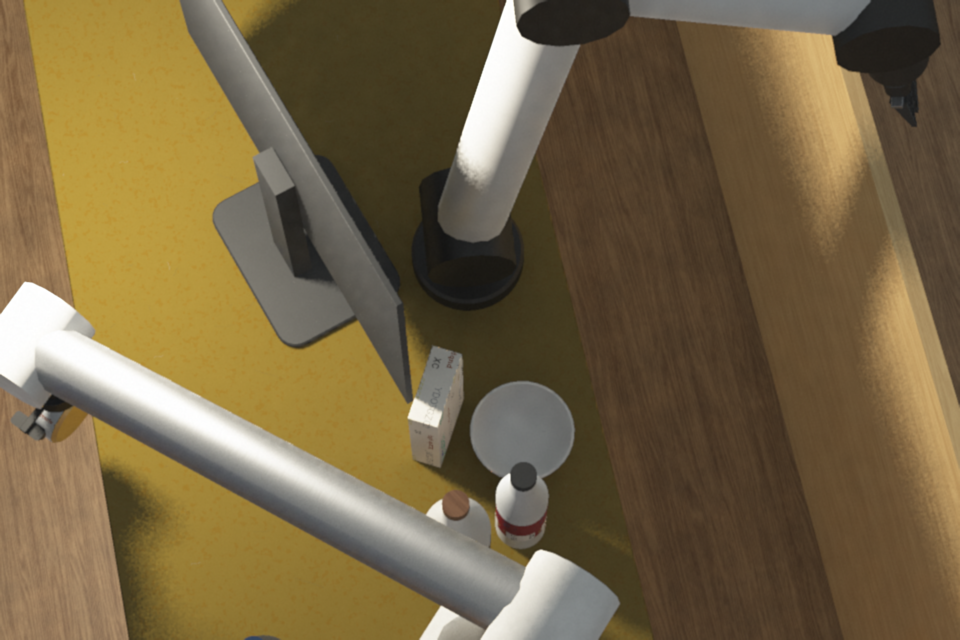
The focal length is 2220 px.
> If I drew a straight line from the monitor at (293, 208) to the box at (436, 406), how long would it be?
0.28 meters
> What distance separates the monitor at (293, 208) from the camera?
2.57 meters
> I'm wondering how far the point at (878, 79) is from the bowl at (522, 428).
0.64 meters
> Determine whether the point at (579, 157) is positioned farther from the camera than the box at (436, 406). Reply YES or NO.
YES
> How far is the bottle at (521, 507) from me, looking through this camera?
2.51 meters
